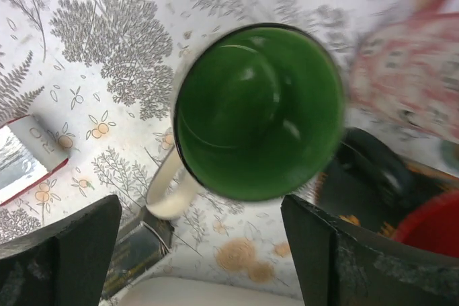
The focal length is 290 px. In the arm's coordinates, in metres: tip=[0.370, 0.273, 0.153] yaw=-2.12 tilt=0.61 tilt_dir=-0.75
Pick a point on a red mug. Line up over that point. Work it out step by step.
Red mug: pixel (441, 228)
Where the gripper would land: (183, 146)
Gap right in the picture: about 0.166 m
Gap up in the picture: about -0.038 m
Picture right, in the arm's axes = (cos(yaw), sin(yaw)) = (cos(-2.12), sin(-2.12)) = (-0.522, -0.853)
Picture up, in the arm's axes = (-sin(yaw), cos(yaw)) = (0.853, -0.522)
Move = gap right * picture right + gap up * picture up = 0.166 * (-0.522, -0.853) + (-0.038) * (0.853, -0.522) = (-0.119, -0.122) m
New position = tip + move = (0.370, 0.273) + (-0.119, -0.122) = (0.251, 0.151) m
Length of the move = sqrt((-0.119)^2 + (-0.122)^2) = 0.170 m
Lined up to begin with (within 0.02 m)? 0.170 >= 0.02, so no
